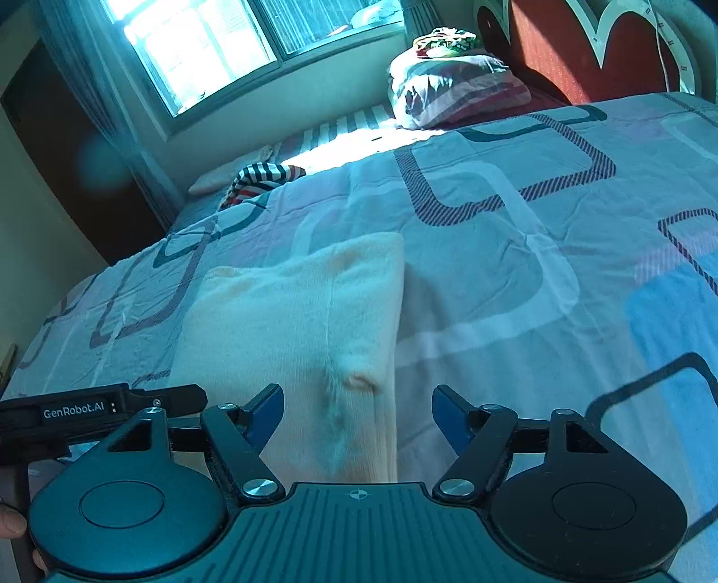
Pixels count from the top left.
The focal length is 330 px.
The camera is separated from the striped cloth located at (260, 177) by 94 cm.
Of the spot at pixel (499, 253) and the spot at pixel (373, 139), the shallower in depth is the spot at pixel (499, 253).
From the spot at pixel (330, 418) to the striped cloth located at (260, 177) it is 94 cm.
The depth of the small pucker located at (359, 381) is 17 cm.
